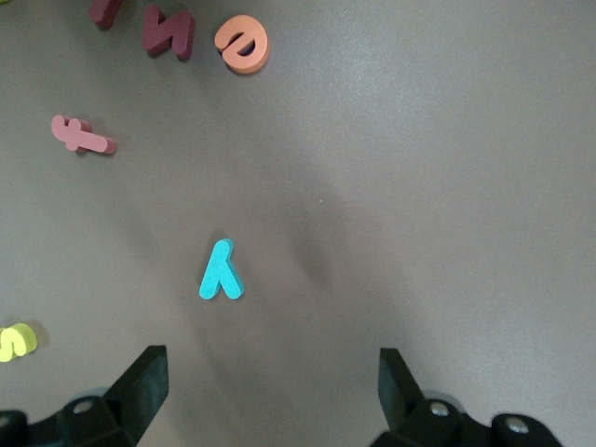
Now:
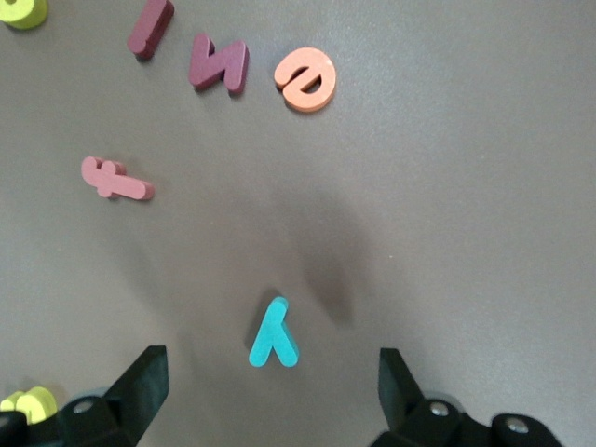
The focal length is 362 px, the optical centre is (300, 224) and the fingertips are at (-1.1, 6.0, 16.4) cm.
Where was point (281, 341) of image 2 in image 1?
[226, 277]
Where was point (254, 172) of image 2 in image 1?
[202, 128]
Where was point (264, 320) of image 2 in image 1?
[212, 258]
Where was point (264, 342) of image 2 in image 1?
[212, 276]
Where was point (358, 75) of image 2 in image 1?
[288, 40]
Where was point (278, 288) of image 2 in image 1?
[225, 230]
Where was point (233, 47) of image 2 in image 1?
[179, 15]
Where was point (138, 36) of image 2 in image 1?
[97, 7]
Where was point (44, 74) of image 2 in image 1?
[17, 41]
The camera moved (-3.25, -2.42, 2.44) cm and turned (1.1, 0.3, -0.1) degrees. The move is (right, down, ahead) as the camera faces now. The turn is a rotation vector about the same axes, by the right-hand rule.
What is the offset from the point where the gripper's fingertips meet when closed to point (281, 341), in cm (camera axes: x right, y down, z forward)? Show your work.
Same point in image 1: (226, 277)
Lens distortion: small
Without the rotation = (226, 277) rotated by (-1.1, -0.3, 0.1) degrees = (224, 284)
Shift in x = 224 − 281 = -57 px
Pixels from centre = 224 − 300 = -76 px
Depth = (focal length × move right − pixels from centre × move ahead) ÷ shift = (362 × (-3.25) − (-76) × 2.44) ÷ (-57) = (-1176.5 − (-185.44)) ÷ (-57) = -991.06 ÷ (-57) = 17.4 cm
Right of the camera = (x − centre x) × depth ÷ focal length = (281 − 300) × 17.4 ÷ 362 = -0.9 cm
Down from the camera = (y − centre y) × depth ÷ focal length = (341 − 224) × 17.4 ÷ 362 = 5.6 cm
From the fingertips = (right, down, depth) − fingertips = (-0.9, 5.6, 17.4) − (-1.1, 6.0, 16.4) = (0.2, -0.4, 1.0) cm
If I closed now, would that point be between the fingertips? maybe
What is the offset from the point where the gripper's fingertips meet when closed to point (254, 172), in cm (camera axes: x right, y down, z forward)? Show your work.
Same point in image 1: (202, 128)
Lens distortion: small
Without the rotation = (202, 128) rotated by (-1.1, -0.3, 0.1) degrees = (201, 135)
Shift in x = 201 − 254 = -53 px
Pixels from centre = 201 − 300 = -99 px
Depth = (focal length × move right − pixels from centre × move ahead) ÷ shift = (362 × (-3.25) − (-99) × 2.44) ÷ (-53) = (-1176.5 − (-241.56)) ÷ (-53) = -934.94 ÷ (-53) = 17.6 cm
Right of the camera = (x − centre x) × depth ÷ focal length = (254 − 300) × 17.6 ÷ 362 = -2.2 cm
Down from the camera = (y − centre y) × depth ÷ focal length = (172 − 224) × 17.6 ÷ 362 = -2.5 cm
From the fingertips = (right, down, depth) − fingertips = (-2.2, -2.5, 17.6) − (-1.1, 6.0, 16.4) = (-1.1, -8.5, 1.2) cm
If I closed now, would that point be between the fingertips? no
